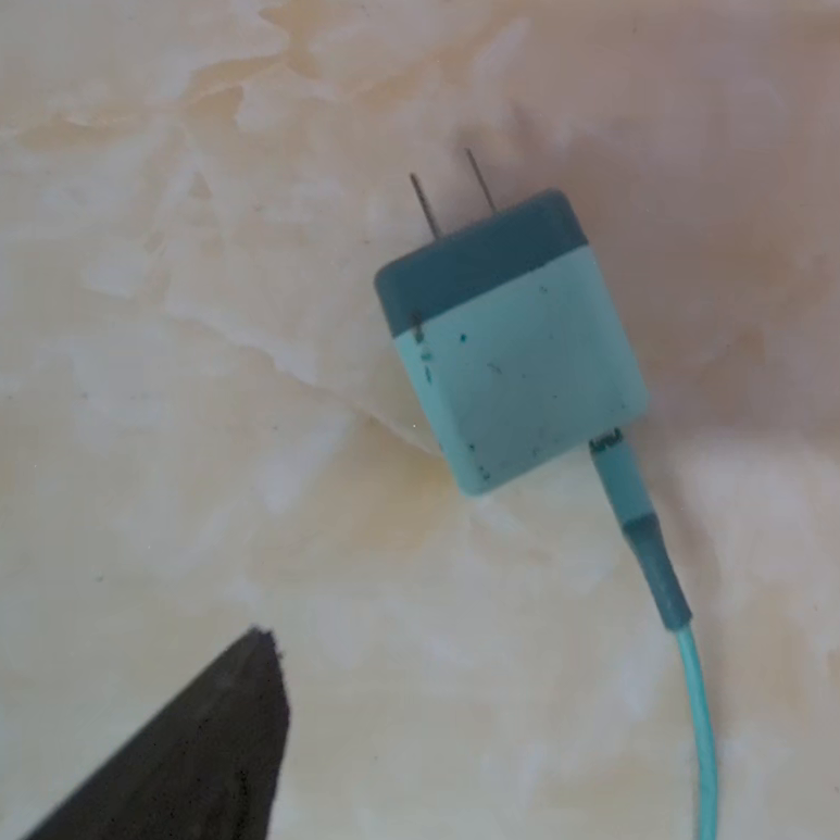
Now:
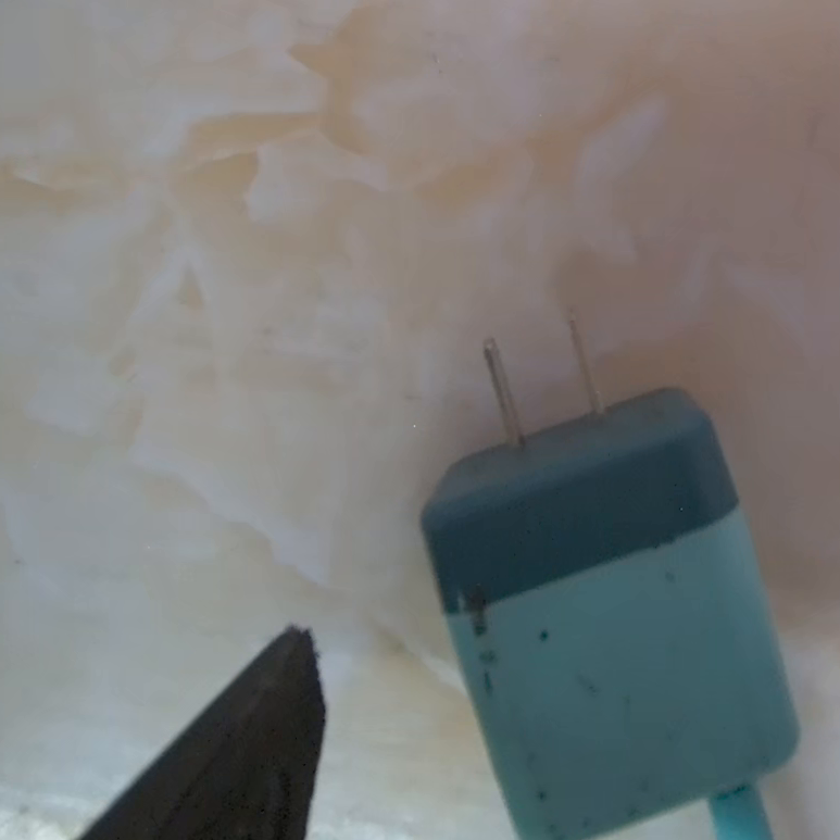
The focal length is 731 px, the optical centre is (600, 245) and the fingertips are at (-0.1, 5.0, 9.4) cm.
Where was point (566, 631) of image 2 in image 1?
[478, 333]
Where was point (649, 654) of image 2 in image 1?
[536, 343]
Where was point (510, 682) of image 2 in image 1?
[442, 372]
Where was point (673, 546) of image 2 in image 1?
[544, 269]
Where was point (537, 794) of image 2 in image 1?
[468, 446]
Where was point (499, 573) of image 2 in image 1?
[428, 300]
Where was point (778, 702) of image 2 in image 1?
[627, 367]
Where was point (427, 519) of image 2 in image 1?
[378, 280]
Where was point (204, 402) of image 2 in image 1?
[215, 263]
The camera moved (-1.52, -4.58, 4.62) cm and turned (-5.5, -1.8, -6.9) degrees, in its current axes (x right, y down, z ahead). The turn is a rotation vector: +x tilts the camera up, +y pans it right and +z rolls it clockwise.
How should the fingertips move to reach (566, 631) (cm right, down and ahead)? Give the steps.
In image 1: (478, 333)
Lens distortion: small
With the camera's turn undone = (478, 333) rotated by (5.5, 1.8, 6.9) degrees = (497, 249)
Shift in y = 249 − 631 = -382 px
Pixels from centre = 249 − 245 = 4 px
Depth = (focal length × move down − pixels from centre × move ahead) ÷ shift = (731 × (-4.58) − 4 × 4.62) ÷ (-382) = (-3347.98 − 18.48) ÷ (-382) = -3366.46 ÷ (-382) = 8.8 cm
Right of the camera ≈ -0.4 cm
Down from the camera ≈ 4.4 cm
From the fingertips = (right, down, depth) − fingertips = (-0.4, 4.4, 8.8) − (-0.1, 5.0, 9.4) = (-0.3, -0.6, -0.6) cm
Between the fingers? yes
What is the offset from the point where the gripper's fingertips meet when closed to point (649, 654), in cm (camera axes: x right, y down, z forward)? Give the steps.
In image 1: (536, 343)
Lens distortion: small
With the camera's turn undone = (536, 343) rotated by (5.5, 1.8, 6.9) degrees = (552, 265)
Shift in y = 265 − 654 = -389 px
Pixels from centre = 265 − 245 = 20 px
Depth = (focal length × move down − pixels from centre × move ahead) ÷ shift = (731 × (-4.58) − 20 × 4.62) ÷ (-389) = (-3347.98 − 92.4) ÷ (-389) = -3440.38 ÷ (-389) = 8.8 cm
Right of the camera ≈ 0.6 cm
Down from the camera ≈ 4.6 cm
From the fingertips = (right, down, depth) − fingertips = (0.6, 4.6, 8.8) − (-0.1, 5.0, 9.4) = (0.7, -0.4, -0.6) cm
Between the fingers? yes
